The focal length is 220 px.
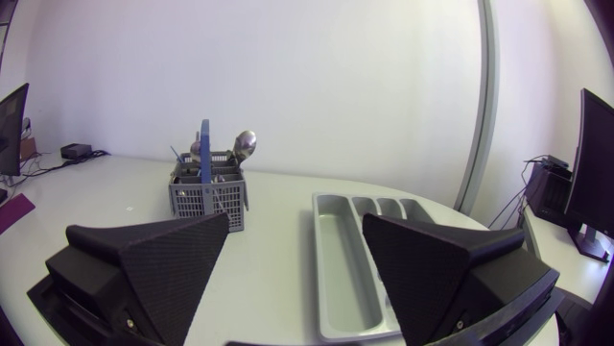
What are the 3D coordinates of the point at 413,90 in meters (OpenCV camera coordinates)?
(0.426, -0.262, 0.693)

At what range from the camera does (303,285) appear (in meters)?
0.309

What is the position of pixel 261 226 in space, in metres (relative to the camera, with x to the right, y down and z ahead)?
(-0.082, 0.143, 0.467)

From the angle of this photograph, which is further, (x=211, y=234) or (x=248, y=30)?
(x=248, y=30)

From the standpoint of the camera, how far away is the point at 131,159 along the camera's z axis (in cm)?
78.6

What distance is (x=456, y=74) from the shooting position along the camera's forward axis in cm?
65.5

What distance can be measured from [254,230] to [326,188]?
309 mm

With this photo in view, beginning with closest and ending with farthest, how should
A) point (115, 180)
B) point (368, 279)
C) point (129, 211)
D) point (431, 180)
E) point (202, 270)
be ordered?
point (202, 270) → point (368, 279) → point (129, 211) → point (115, 180) → point (431, 180)

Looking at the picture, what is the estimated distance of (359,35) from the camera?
25.43 inches

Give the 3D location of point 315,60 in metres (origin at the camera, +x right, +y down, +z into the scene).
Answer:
(0.057, -0.345, 0.682)

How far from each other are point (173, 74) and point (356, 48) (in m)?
0.693

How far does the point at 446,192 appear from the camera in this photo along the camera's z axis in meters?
0.803

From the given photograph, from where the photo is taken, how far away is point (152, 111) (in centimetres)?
74.6

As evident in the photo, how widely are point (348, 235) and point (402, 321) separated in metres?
0.394

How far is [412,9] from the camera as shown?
0.593 meters

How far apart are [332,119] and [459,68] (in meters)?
0.590

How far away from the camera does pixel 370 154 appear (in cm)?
77.1

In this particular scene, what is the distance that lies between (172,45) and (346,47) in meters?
0.667

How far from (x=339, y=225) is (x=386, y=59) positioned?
582mm

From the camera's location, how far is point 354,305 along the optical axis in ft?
0.883

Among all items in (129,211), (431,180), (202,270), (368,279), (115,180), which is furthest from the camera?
(431,180)

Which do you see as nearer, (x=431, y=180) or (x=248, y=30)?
(x=248, y=30)

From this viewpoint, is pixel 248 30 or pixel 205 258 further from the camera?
pixel 248 30
